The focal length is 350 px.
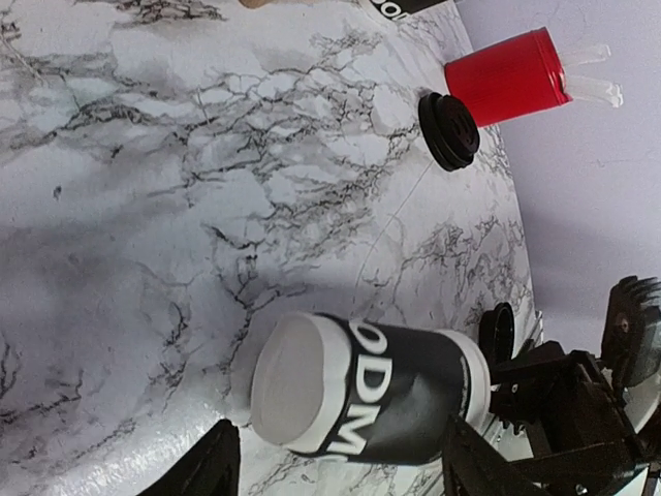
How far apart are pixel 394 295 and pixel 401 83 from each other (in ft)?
0.69

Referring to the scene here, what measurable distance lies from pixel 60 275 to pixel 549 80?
1.558 ft

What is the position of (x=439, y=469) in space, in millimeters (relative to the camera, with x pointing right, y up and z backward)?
(99, -207, -284)

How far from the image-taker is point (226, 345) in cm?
15.7

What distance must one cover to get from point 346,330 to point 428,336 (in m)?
0.05

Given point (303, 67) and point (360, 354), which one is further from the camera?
point (303, 67)

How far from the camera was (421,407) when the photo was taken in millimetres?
145

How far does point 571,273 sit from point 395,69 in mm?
542

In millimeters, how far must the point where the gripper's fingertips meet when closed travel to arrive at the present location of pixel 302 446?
44

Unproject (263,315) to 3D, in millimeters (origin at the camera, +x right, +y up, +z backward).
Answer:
(-37, -31, -175)

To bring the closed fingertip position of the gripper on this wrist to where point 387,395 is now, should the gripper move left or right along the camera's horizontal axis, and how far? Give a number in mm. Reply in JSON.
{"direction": "right", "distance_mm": 20}

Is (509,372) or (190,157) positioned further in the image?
(509,372)

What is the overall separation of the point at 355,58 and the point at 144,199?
0.22m

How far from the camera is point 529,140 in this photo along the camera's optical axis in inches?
23.60

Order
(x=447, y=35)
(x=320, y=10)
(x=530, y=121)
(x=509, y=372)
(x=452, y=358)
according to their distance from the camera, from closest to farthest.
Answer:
(x=452, y=358) → (x=509, y=372) → (x=320, y=10) → (x=447, y=35) → (x=530, y=121)

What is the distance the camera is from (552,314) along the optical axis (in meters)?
0.63

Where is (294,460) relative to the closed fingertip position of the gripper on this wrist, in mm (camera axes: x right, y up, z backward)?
(-25, -63, -81)

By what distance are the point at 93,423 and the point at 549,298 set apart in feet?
2.45

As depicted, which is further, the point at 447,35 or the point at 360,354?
the point at 447,35

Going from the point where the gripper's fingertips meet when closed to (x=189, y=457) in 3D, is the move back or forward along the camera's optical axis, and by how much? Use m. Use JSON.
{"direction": "back", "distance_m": 0.023}

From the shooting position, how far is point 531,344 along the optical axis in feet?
1.76

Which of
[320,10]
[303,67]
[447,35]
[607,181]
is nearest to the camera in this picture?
[303,67]

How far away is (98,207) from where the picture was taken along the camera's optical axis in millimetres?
121

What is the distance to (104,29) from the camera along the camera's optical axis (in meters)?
0.12

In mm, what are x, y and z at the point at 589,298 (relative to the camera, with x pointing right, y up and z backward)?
(504, -86, -569)

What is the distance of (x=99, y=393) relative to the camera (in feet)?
0.36

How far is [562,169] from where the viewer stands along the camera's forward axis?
0.57 meters
